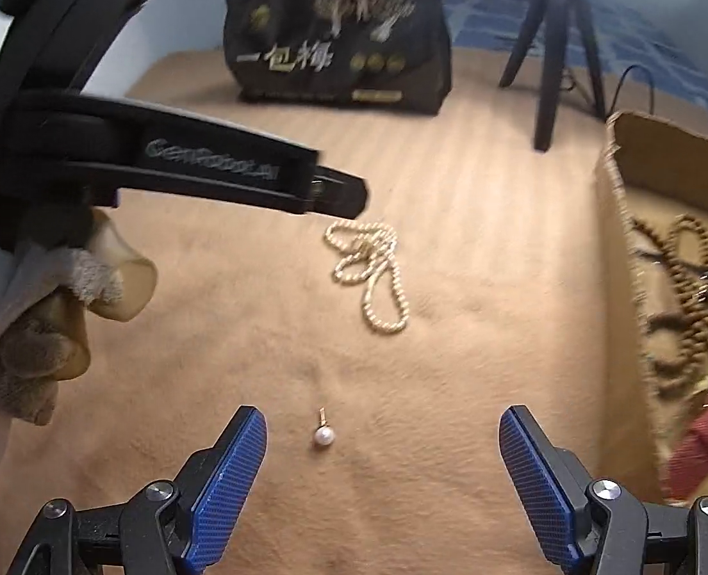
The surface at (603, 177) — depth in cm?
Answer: 20.5 centimeters.
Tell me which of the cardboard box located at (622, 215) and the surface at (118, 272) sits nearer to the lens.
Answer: The surface at (118, 272).
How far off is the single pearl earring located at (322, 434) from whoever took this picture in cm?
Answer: 17.0 centimeters.
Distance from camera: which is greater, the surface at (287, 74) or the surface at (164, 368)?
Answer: The surface at (287, 74).
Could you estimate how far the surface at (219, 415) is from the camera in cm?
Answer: 18.6 centimeters.
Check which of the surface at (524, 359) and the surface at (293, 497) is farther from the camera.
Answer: The surface at (524, 359).
